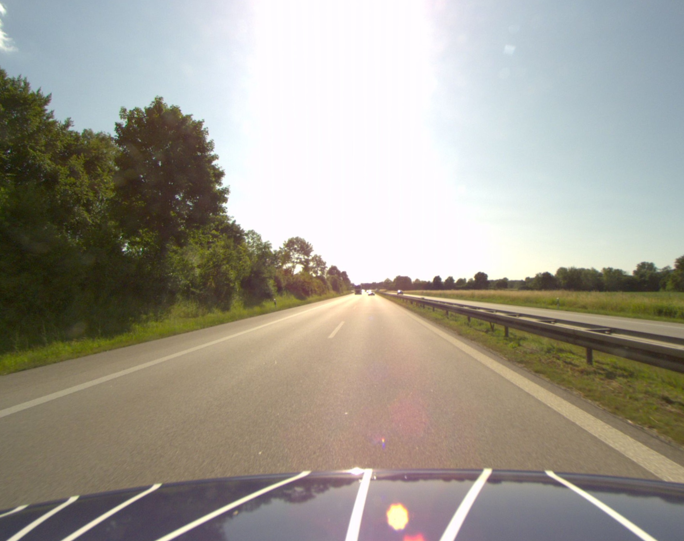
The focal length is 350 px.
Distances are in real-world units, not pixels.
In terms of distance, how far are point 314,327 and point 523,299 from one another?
37.3m

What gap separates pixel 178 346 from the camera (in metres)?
11.9

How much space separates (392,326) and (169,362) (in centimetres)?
921

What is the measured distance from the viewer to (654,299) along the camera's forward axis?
28.2 meters

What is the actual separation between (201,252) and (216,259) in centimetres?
606

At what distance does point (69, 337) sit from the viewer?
13730mm

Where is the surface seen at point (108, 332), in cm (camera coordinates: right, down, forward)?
(-957, 261, 1526)

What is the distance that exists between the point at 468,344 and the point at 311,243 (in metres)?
63.4

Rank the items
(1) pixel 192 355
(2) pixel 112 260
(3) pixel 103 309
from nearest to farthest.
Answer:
(1) pixel 192 355, (3) pixel 103 309, (2) pixel 112 260

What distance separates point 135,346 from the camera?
463 inches

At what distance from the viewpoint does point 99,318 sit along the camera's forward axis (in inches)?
641

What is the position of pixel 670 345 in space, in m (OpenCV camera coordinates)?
(9.98, 2.25, 9.79)

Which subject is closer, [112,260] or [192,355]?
[192,355]

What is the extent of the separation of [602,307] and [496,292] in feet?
91.3

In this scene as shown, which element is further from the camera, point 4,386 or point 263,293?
point 263,293

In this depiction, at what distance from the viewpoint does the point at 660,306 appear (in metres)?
22.4

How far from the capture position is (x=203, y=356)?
9.63 metres

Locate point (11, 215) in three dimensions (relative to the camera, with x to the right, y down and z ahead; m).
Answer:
(-12.17, -1.97, 14.24)

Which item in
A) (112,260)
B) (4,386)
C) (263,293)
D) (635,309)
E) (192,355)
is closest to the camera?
(4,386)

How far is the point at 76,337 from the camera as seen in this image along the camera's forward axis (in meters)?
13.7

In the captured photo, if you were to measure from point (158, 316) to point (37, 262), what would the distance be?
671 centimetres

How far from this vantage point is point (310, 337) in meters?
12.9

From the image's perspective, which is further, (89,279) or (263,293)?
(263,293)
